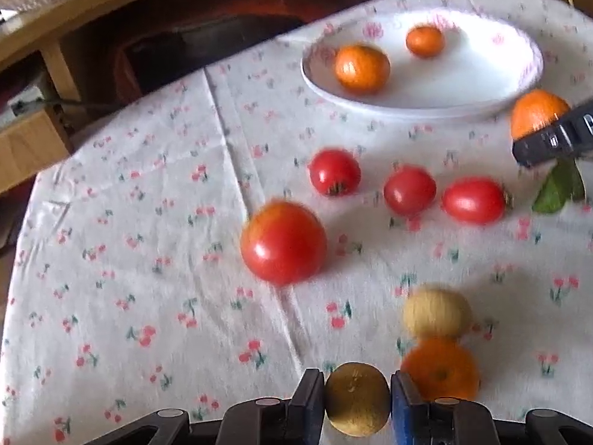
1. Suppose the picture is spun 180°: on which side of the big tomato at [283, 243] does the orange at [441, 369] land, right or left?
left
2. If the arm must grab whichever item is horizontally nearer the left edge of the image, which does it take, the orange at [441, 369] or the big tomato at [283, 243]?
the big tomato
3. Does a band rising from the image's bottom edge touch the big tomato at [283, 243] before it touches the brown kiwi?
no
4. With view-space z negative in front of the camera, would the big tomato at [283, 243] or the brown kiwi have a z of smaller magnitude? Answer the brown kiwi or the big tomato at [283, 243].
the brown kiwi
